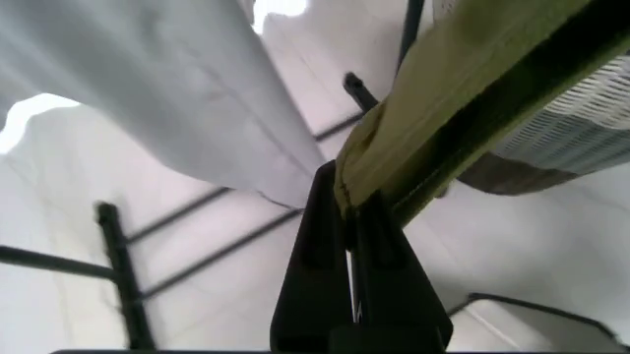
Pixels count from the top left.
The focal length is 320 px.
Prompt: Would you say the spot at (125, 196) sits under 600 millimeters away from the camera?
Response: No

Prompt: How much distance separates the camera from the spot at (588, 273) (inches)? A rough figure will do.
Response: Around 25 inches

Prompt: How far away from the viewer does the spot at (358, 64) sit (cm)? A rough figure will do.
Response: Around 91 centimeters

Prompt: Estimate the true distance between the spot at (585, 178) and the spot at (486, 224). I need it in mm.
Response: Around 252 millimeters

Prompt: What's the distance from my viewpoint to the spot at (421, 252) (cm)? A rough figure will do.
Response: Around 69 centimeters

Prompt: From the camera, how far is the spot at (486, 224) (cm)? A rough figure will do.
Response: Around 70 centimeters

